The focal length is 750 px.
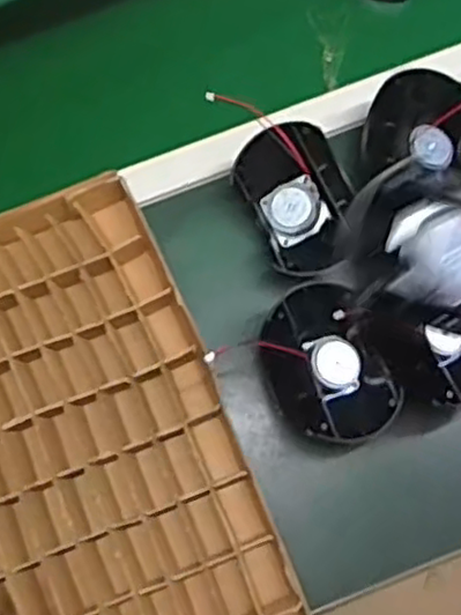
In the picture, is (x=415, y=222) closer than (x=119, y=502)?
Yes

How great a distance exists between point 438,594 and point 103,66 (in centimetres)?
103.2

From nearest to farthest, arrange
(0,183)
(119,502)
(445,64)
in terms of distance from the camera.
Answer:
(119,502) < (445,64) < (0,183)

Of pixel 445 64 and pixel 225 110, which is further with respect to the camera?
pixel 225 110

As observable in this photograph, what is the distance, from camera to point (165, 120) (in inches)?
35.30

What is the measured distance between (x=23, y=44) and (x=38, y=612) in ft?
1.912

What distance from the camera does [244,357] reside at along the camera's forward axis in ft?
2.217

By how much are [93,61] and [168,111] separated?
0.105 metres

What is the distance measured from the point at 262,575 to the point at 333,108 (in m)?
0.436

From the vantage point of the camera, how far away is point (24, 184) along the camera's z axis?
0.892 metres

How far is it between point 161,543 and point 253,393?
15.4 cm

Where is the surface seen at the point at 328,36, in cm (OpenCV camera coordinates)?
(9.8, -27.6, 77.4)

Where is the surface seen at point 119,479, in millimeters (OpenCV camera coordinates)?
(-98, 151, 649)

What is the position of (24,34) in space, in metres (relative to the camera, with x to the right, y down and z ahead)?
(-0.225, -0.298, 0.800)

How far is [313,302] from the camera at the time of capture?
634 millimetres

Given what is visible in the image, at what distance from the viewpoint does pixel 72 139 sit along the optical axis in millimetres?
888

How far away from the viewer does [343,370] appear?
0.636 meters

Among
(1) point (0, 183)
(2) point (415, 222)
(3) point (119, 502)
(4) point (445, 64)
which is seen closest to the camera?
(2) point (415, 222)

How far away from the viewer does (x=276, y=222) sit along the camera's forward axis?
0.676m

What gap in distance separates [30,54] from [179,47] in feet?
0.551

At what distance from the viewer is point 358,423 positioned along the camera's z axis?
0.626 m

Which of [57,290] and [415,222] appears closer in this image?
[415,222]

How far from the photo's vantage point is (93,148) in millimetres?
901
